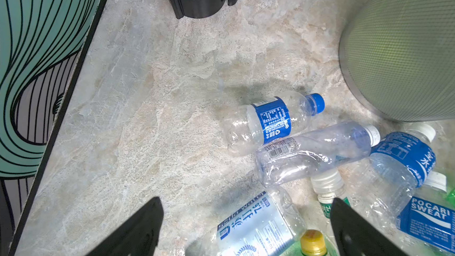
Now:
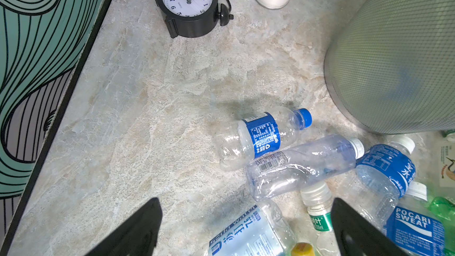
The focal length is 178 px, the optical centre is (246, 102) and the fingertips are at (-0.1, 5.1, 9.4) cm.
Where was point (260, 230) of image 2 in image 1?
[269, 216]
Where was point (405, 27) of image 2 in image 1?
[437, 1]
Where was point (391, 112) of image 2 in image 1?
[410, 99]
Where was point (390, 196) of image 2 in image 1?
[407, 185]
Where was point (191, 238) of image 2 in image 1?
[200, 222]
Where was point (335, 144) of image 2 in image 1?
[348, 131]
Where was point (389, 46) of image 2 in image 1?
[416, 24]
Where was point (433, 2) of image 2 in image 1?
out of view
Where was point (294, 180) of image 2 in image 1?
[305, 167]
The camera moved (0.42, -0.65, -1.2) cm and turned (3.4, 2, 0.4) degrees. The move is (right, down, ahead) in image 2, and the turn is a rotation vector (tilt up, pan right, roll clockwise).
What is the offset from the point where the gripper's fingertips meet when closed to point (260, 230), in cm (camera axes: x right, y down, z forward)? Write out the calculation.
In image 1: (269, 216)
Lens distortion: small
Without the rotation = (269, 216) rotated by (-3.4, -2, -0.4) degrees = (264, 231)
Disparity in x = 264 − 260 = 4 px, too small to triangulate
Estimated depth ≈ 21.6 cm
Right of the camera ≈ 1.7 cm
Down from the camera ≈ 14.4 cm
From the fingertips = (right, down, depth) − fingertips = (1.7, 14.4, 21.6) − (-0.1, 5.1, 9.4) = (1.8, 9.3, 12.2) cm
Between the fingers? no
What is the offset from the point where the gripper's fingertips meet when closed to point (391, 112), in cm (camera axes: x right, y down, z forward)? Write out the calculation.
In image 1: (410, 99)
Lens distortion: small
Without the rotation = (410, 99) rotated by (-3.4, -2, -0.4) degrees = (399, 108)
Disparity in x = 399 − 391 = 8 px, too small to triangulate
Estimated depth ≈ 25.2 cm
Right of the camera = (x − centre x) × depth ÷ focal length = (391 − 246) × 25.2 ÷ 178 = 20.5 cm
Down from the camera = (y − centre y) × depth ÷ focal length = (112 − 102) × 25.2 ÷ 178 = 1.4 cm
From the fingertips = (right, down, depth) − fingertips = (20.5, 1.4, 25.2) − (-0.1, 5.1, 9.4) = (20.6, -3.7, 15.8) cm
Between the fingers? no
